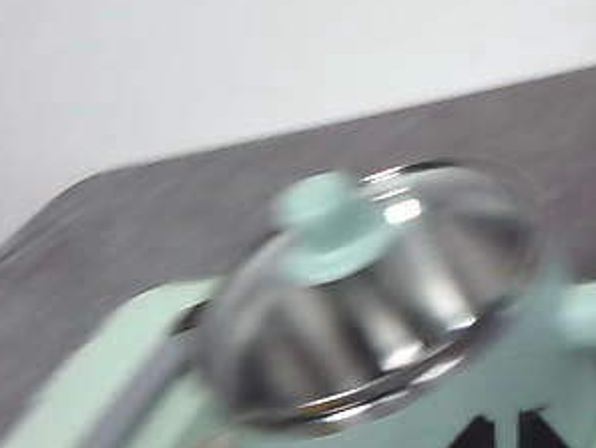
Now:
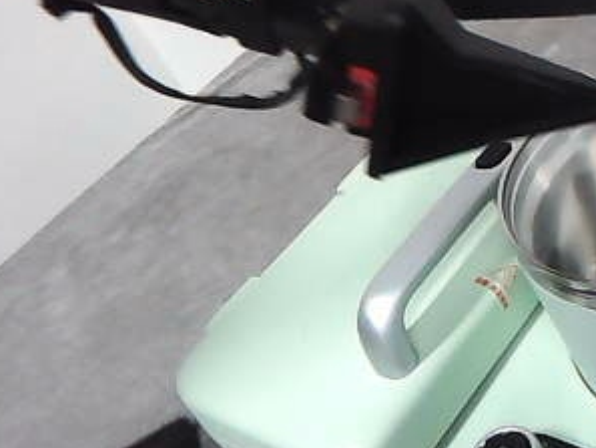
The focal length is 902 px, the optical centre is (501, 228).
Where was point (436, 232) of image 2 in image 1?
[134, 405]
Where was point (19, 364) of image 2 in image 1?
out of view
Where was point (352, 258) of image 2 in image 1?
out of view
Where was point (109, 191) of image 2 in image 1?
out of view
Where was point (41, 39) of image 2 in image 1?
out of view
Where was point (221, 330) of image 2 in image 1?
out of view
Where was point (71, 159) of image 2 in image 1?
out of view
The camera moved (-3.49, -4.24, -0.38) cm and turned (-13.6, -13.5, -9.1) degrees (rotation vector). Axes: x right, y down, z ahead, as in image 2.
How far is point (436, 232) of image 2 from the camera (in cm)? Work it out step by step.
Same point in image 1: (134, 405)
Lens distortion: small
Without the rotation = (134, 405) rotated by (13.6, 13.5, 9.1) degrees = (362, 145)
Shift in y = 145 − 232 = -87 px
Pixels from centre = 145 − 228 = -83 px
Depth = (focal length × move down − pixels from centre × move ahead) ÷ shift = (902 × (-4.24) − (-83) × (-0.38)) ÷ (-87) = (-3824.48 − 31.54) ÷ (-87) = -3856.02 ÷ (-87) = 44.3 cm
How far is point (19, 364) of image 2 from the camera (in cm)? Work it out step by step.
Same point in image 1: out of view, so can't triangulate
Depth by eye ≈ 73.0 cm
